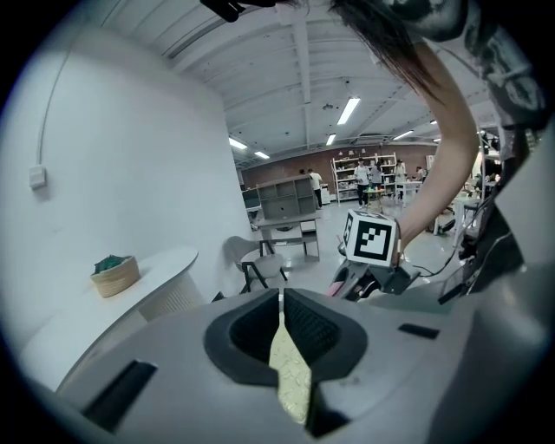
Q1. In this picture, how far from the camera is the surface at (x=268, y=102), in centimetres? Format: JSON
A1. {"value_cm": 195.6}

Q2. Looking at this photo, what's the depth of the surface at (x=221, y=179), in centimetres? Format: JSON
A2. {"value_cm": 149.8}

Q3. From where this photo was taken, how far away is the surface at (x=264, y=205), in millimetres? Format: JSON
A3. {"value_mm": 2246}

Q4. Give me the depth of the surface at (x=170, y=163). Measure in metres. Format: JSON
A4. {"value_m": 0.835}

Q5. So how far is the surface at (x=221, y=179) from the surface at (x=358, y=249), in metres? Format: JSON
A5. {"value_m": 1.657}

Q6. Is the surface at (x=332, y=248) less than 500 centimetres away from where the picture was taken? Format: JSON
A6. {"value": true}

